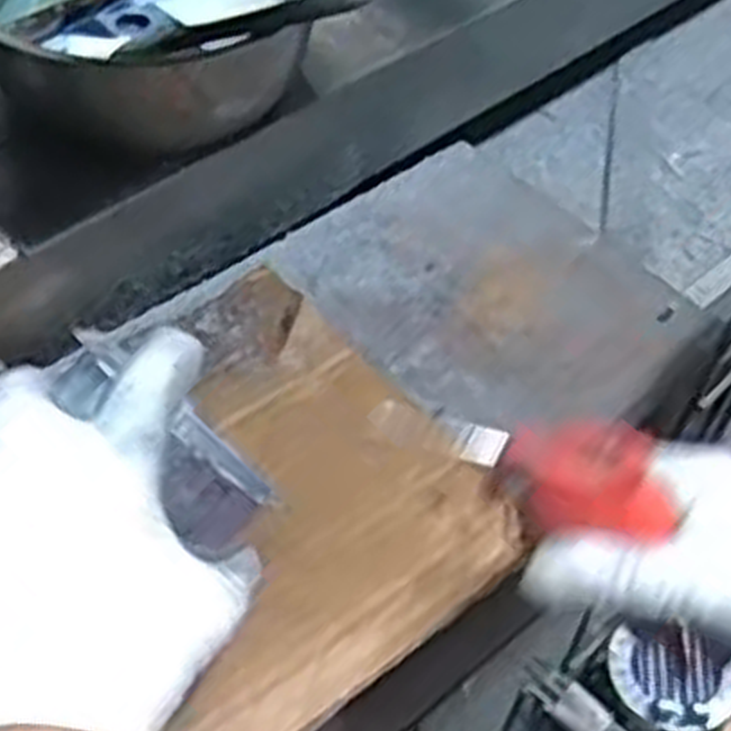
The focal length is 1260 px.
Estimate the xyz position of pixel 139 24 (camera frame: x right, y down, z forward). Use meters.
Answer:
(-0.116, -0.175, 0.642)

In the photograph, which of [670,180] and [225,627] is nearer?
[225,627]

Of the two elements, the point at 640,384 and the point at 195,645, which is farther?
the point at 640,384

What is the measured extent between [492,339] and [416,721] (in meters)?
0.708

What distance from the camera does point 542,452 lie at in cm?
44.9

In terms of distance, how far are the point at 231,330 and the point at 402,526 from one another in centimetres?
14.3

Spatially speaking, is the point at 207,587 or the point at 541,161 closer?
the point at 207,587

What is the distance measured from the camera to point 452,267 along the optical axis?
0.663 meters

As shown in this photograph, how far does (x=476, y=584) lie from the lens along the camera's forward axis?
532 mm

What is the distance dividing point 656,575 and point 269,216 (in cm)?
33.4

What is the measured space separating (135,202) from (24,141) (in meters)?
0.068

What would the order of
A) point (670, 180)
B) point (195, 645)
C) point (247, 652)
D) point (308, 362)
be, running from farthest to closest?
1. point (670, 180)
2. point (308, 362)
3. point (247, 652)
4. point (195, 645)

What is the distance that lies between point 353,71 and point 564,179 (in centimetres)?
18.8

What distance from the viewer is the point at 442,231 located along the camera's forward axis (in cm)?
67.9

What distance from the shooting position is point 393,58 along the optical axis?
70.5 centimetres

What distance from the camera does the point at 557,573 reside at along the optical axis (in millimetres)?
453

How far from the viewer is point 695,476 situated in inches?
18.31

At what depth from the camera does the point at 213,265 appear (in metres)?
0.696

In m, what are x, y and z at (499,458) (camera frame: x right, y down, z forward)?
(0.048, 0.033, 0.455)

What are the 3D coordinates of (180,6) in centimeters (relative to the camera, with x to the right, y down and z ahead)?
(-10.7, -20.9, 72.6)

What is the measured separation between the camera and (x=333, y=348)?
61.5 cm

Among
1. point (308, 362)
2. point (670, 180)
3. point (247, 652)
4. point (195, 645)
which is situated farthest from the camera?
point (670, 180)

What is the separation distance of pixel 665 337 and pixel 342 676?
0.791ft
